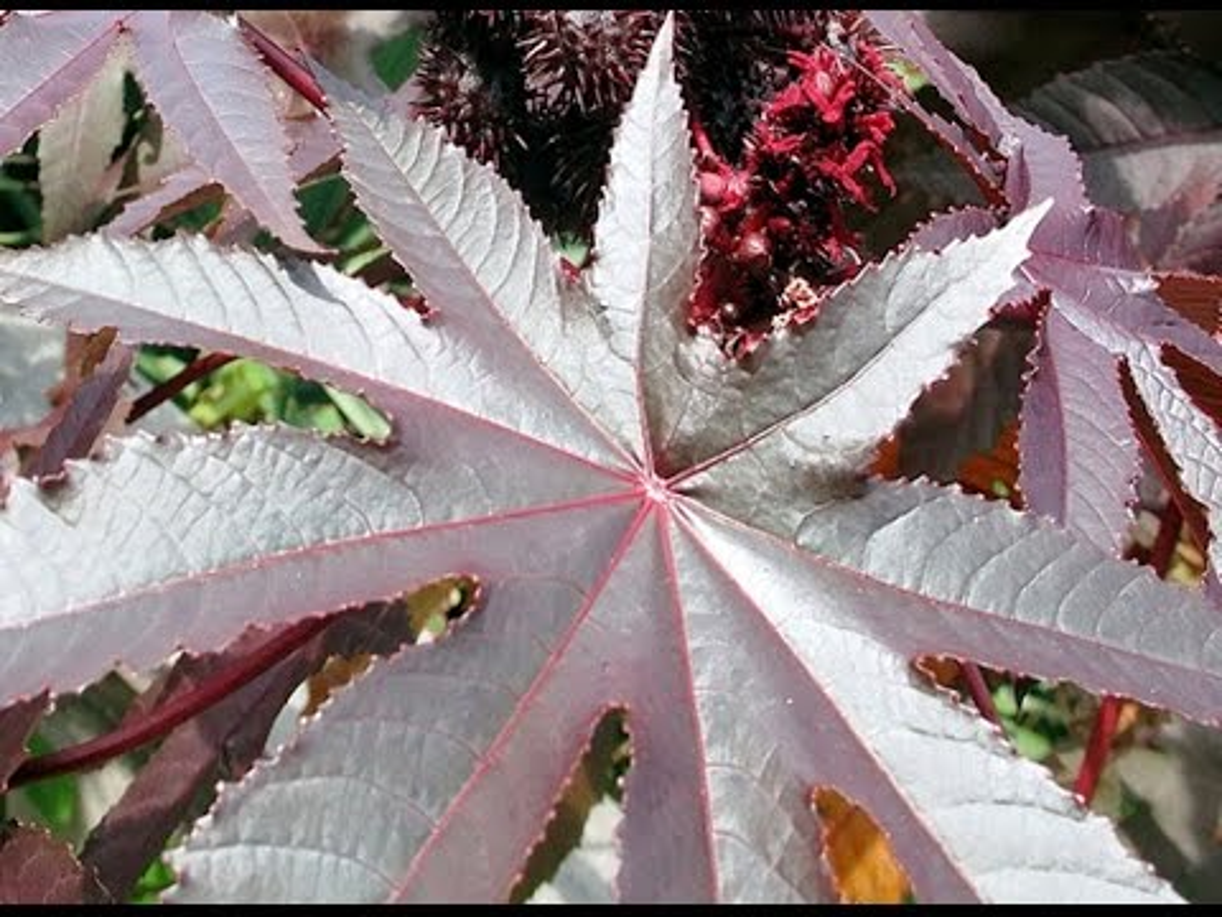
**Question:** Which is farther out, pixel <95, 566> or pixel <306, 149>?
**Answer:** pixel <306, 149>

**Question:** Estimate the real-world distance between pixel <95, 566> and the red flower cluster seen at <793, 192>. In cm, please.
**Answer:** ~19.0 cm

**Question:** How far is the red flower cluster seen at <793, 192> from where the picture was taken in cm?
**Answer:** ~58.0 cm

**Question:** So how far away from us is pixel <334, 334> in this picture in cm?
**Answer:** ~50.8 cm

**Question:** Compute the depth of pixel <530, 373> in camera coordinates. In cm, please.
**Answer:** ~52.2 cm

**Question:** What distance separates pixel <334, 334> from pixel <306, 149> in cm?
**Answer:** ~11.1 cm

